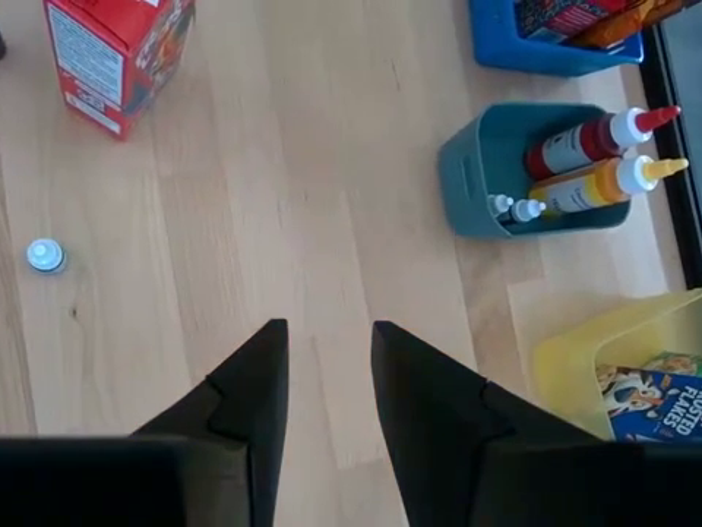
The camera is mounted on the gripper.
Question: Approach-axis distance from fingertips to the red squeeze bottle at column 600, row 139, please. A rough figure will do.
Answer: 28 cm.

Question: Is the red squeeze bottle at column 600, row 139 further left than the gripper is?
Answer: No.

